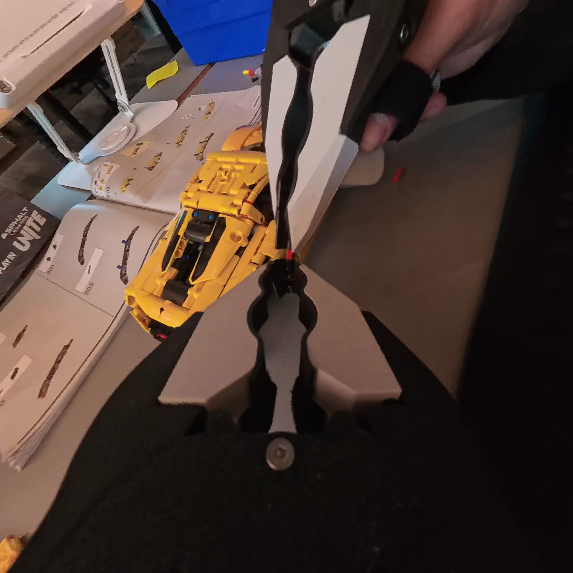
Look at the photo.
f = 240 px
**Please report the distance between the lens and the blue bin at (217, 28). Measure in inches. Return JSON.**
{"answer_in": 16.4}

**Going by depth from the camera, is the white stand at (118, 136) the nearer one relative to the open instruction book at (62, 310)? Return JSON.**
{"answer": false}

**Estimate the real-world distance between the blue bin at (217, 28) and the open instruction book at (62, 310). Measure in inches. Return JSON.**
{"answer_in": 20.2}

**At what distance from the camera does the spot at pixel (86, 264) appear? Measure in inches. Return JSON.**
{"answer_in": 11.2}

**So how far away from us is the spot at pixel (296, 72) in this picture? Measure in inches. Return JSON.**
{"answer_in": 4.8}

